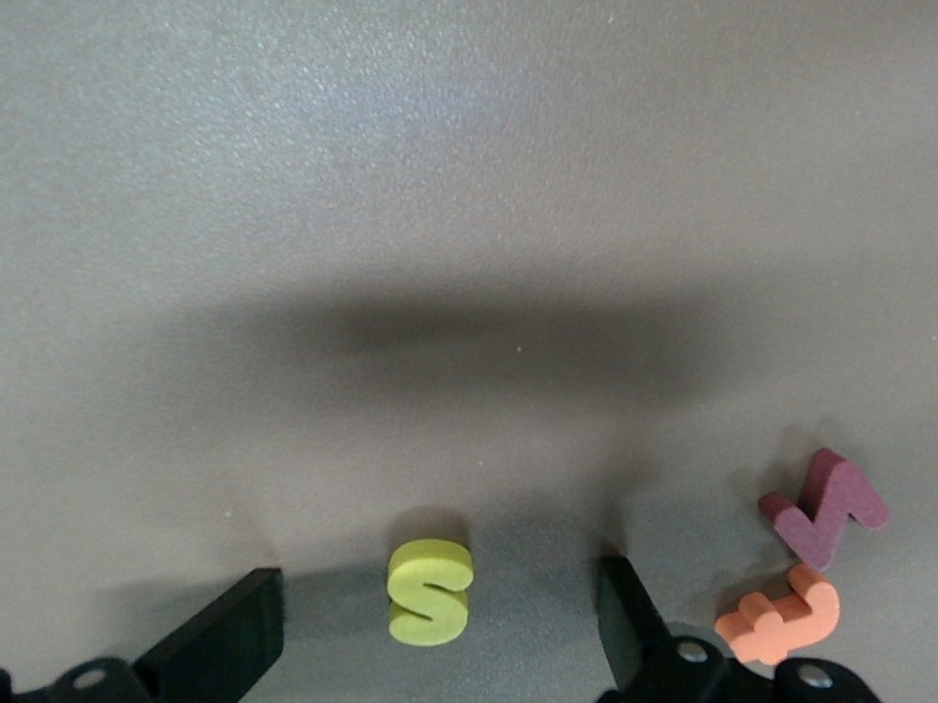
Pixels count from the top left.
Question: keeping the gripper still, which horizontal direction in the frame should the orange letter at (777, 617) go to line up with it?
Answer: Left.

Question: Could you check whether the gripper is right or left of the maroon letter at (824, 506) in this image?
Answer: Left.

Question: Toward the orange letter at (777, 617), does the maroon letter at (824, 506) need to move up or down in the image?
Answer: Down.

